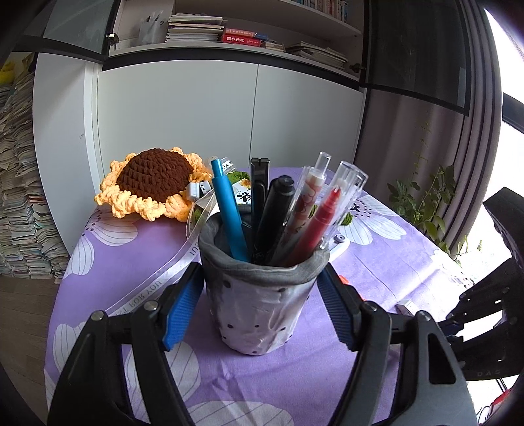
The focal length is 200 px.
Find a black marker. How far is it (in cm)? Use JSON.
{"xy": [281, 194], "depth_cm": 9.0}
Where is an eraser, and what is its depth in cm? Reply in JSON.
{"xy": [192, 190], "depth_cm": 25.8}
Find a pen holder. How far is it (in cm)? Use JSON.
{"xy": [257, 302], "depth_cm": 8.9}
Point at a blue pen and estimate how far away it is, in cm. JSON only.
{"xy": [232, 221], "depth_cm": 11.5}
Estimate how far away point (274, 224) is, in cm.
10.1
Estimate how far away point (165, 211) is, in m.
0.245
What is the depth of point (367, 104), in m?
0.765
